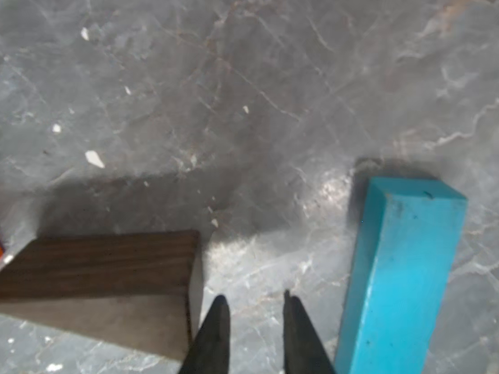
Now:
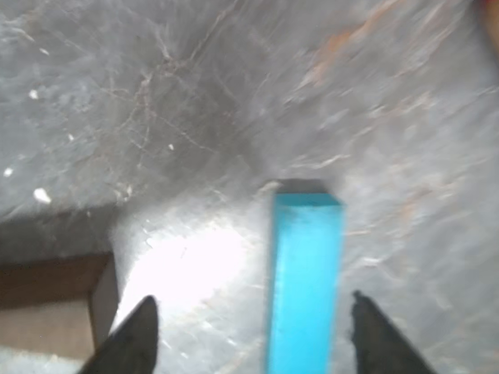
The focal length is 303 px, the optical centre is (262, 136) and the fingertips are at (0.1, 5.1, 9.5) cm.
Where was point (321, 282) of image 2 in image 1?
[424, 292]
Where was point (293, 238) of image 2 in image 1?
[394, 235]
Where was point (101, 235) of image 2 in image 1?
[159, 210]
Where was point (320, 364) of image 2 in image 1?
out of view
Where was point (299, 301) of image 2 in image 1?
[394, 312]
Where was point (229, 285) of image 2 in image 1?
[302, 279]
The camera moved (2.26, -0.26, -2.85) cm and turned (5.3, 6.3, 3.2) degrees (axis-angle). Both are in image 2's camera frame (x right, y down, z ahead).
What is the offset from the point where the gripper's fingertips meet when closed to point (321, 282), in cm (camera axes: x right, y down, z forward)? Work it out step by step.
Same point in image 1: (424, 292)
Lens distortion: small
With the camera's turn undone = (424, 292) rotated by (-5.3, -6.3, -3.2) degrees = (399, 311)
Disparity in x = 399 - 321 = 78 px
Pixels from centre = 399 - 262 = 137 px
Depth = (focal length × move right - pixels from centre × move ahead) / disparity = (303 × 2.26 - 137 × (-2.85)) / 78 = (684.78 - (-390.45)) / 78 = 1075.23 / 78 = 13.8 cm
Right of the camera ≈ 2.7 cm
Down from the camera ≈ 6.2 cm
Offset = (right, down, depth) - fingertips = (2.7, 6.2, 13.8) - (0.1, 5.1, 9.5) = (2.6, 1.1, 4.3) cm
Between the fingers? no
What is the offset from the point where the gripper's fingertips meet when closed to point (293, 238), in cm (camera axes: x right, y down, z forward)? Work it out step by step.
Same point in image 1: (394, 235)
Lens distortion: small
With the camera's turn undone = (394, 235) rotated by (-5.3, -6.3, -3.2) degrees = (366, 255)
Disparity in x = 366 - 293 = 73 px
Pixels from centre = 366 - 262 = 104 px
Depth = (focal length × move right - pixels from centre × move ahead) / disparity = (303 × 2.26 - 104 × (-2.85)) / 73 = (684.78 - (-296.4)) / 73 = 981.18 / 73 = 13.4 cm
Right of the camera ≈ 1.4 cm
Down from the camera ≈ 4.2 cm
Offset = (right, down, depth) - fingertips = (1.4, 4.2, 13.4) - (0.1, 5.1, 9.5) = (1.3, -0.9, 3.9) cm
Between the fingers? no
